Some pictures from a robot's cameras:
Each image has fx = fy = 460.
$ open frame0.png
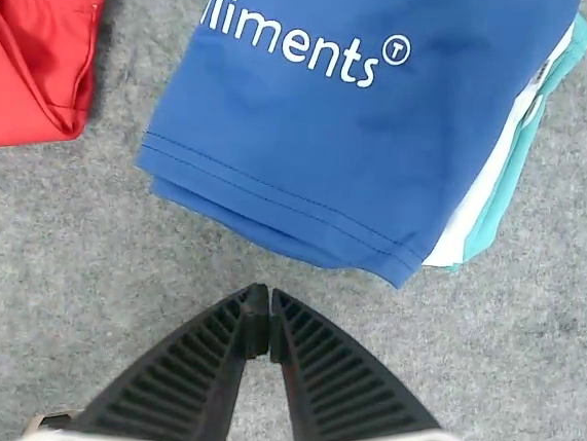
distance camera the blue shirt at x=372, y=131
Roughly 206 millimetres.
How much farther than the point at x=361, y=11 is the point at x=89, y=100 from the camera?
Roughly 31 millimetres.
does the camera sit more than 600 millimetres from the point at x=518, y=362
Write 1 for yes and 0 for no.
0
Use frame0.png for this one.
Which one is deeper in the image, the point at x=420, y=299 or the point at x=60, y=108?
The point at x=420, y=299.
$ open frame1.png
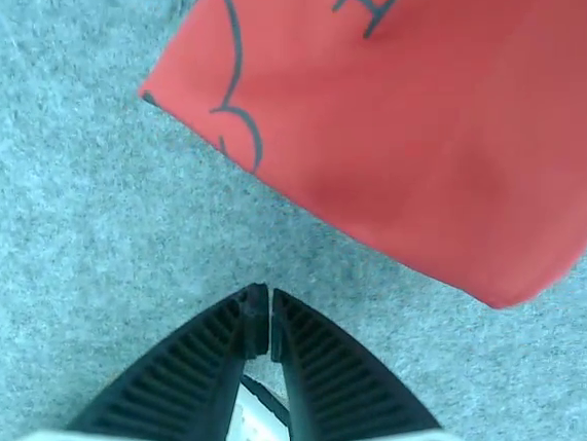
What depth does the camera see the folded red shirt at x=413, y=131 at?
Roughly 141 millimetres.
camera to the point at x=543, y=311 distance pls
Roughly 246 millimetres.
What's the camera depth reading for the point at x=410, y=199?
Roughly 143 millimetres.
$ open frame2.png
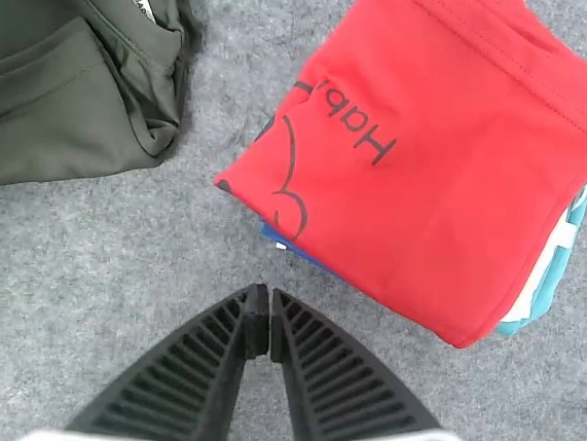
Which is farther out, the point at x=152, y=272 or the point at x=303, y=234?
The point at x=152, y=272.
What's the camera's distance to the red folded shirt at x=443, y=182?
Roughly 223 millimetres.
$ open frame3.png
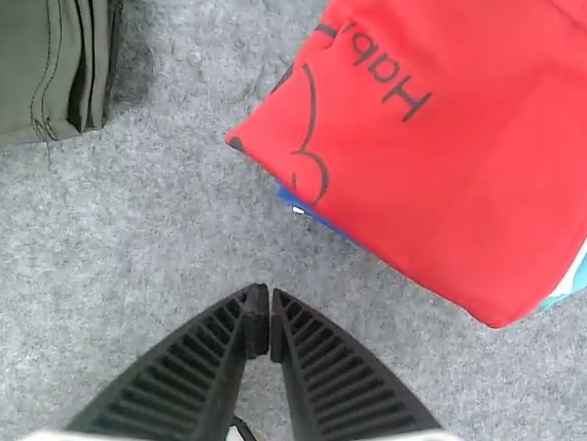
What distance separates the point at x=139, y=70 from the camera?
Roughly 247 millimetres.
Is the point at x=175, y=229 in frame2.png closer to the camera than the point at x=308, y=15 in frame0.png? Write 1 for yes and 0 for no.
0
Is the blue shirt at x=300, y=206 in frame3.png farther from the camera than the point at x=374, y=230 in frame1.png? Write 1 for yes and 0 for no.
1
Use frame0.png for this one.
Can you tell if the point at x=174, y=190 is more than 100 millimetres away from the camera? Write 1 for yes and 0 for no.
1
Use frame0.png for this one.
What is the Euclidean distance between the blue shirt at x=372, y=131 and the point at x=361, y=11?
Roughly 51 millimetres.
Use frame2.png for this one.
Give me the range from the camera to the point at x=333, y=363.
Roughly 106 millimetres.
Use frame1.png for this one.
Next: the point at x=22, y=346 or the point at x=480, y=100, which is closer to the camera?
The point at x=480, y=100.
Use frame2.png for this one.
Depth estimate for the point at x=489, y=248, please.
Roughly 211 millimetres.
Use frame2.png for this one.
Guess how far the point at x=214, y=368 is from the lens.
Roughly 101 millimetres.
